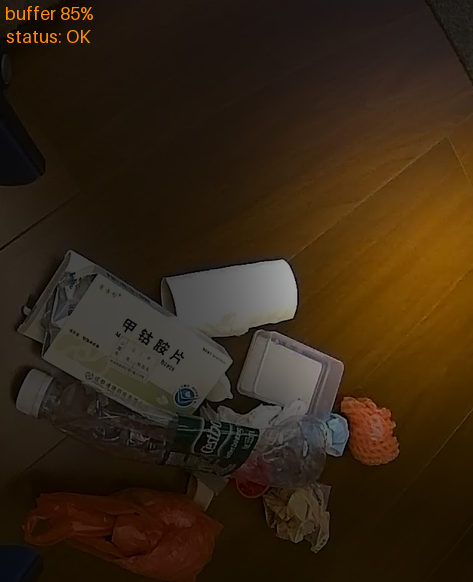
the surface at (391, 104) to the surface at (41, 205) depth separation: 16 centimeters
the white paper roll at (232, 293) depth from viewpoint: 40 centimeters
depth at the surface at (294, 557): 45 centimeters
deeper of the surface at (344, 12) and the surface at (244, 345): The surface at (344, 12)
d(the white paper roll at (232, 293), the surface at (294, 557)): 24 centimeters
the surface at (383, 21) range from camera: 54 centimeters
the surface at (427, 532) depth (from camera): 53 centimeters
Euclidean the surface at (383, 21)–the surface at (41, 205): 42 centimeters
